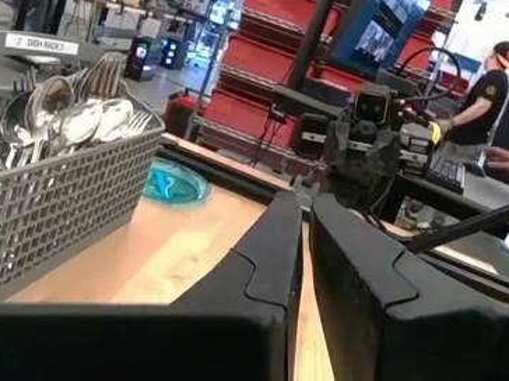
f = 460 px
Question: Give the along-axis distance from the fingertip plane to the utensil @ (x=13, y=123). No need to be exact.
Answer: 0.28 m

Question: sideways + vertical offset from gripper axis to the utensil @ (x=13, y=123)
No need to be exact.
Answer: 0.23 m to the left and 0.07 m down

